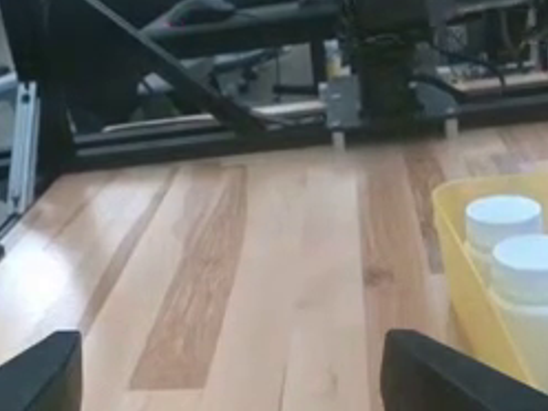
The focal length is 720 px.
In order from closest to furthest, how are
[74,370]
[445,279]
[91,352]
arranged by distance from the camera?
[74,370] < [91,352] < [445,279]

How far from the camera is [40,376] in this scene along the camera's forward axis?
0.083 metres

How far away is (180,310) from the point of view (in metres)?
0.473

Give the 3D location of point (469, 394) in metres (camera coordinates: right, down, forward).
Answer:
(0.022, 0.022, 0.085)

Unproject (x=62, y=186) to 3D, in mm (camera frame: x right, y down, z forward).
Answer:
(-227, -20, 749)

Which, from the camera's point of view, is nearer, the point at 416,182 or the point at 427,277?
the point at 427,277

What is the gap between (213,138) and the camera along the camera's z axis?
773 millimetres

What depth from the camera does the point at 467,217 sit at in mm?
387

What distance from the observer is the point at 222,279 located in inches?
19.97

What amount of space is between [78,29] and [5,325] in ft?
1.218

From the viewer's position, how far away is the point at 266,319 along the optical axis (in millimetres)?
450

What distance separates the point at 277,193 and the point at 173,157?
0.177 metres

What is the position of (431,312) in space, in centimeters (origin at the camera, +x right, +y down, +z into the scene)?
(9.0, 6.3, 43.8)

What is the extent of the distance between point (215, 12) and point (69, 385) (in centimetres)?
124.8

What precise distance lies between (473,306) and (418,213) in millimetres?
207

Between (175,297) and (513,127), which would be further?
(513,127)

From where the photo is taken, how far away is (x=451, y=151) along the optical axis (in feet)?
2.254

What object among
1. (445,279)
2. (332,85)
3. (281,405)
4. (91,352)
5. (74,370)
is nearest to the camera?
(74,370)

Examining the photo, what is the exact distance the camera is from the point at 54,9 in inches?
28.83

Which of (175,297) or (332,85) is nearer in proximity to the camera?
(175,297)

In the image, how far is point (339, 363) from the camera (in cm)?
39.9

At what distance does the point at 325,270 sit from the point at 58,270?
212 mm

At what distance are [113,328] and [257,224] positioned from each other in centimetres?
16.8
